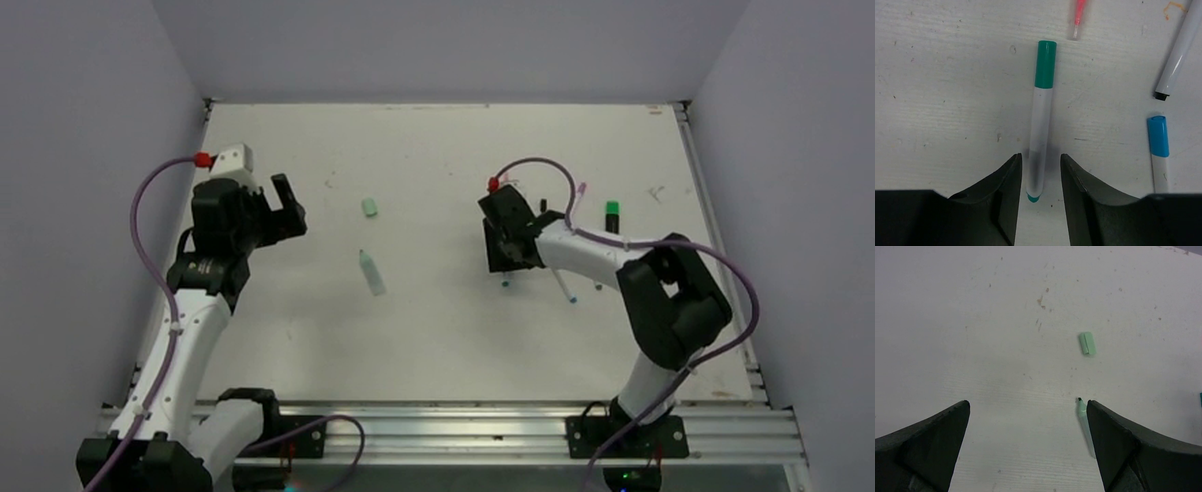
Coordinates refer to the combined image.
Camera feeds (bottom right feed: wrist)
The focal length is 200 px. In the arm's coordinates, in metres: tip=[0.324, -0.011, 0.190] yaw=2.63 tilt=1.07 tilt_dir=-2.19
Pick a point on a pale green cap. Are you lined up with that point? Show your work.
Pale green cap: at (1087, 343)
Where the gripper would land if it went straight down: (1012, 409)
Gap right in the image ≈ 0.129 m
Gap up in the image ≈ 0.118 m
Image right, in the arm's axes = (cos(yaw), sin(yaw)) = (cos(2.63), sin(2.63)) = (-0.872, 0.490)
Image up, in the arm's axes = (-sin(yaw), cos(yaw)) = (-0.490, -0.872)
Move = gap right * image right + gap up * image up = 0.129 * (-0.872, 0.490) + 0.118 * (-0.490, -0.872) = (-0.170, -0.040) m
Goal = tip + move = (0.324, -0.011) + (-0.170, -0.040) = (0.154, -0.051) m
Distance to move = sqrt((-0.170)^2 + (-0.040)^2) = 0.175 m
Lined up (within 0.02 m)? 0.175 >= 0.02, so no
